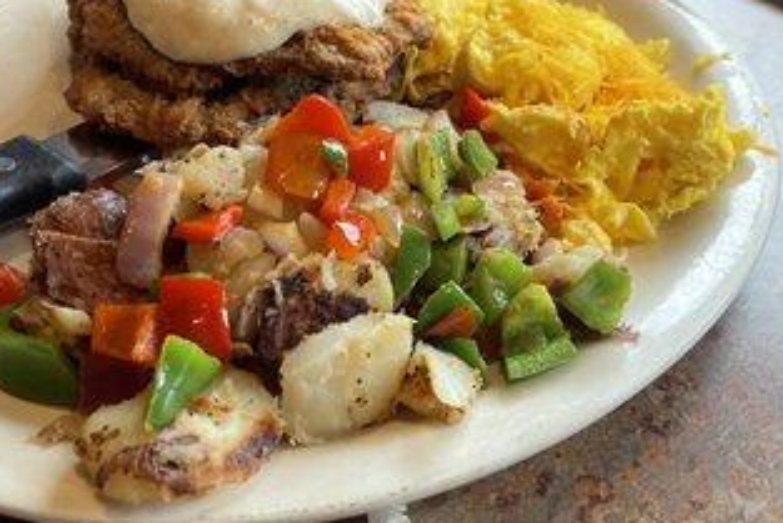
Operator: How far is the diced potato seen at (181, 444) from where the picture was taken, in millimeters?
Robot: about 452 mm
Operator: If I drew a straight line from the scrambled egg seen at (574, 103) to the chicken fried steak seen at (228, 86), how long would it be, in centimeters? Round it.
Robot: about 13 cm
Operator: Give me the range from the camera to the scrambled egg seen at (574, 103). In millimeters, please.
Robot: about 602 mm
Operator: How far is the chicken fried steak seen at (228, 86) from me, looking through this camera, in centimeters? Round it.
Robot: about 59 cm
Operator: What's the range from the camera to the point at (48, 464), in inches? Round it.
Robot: about 18 in
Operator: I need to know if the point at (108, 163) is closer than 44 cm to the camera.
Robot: nope
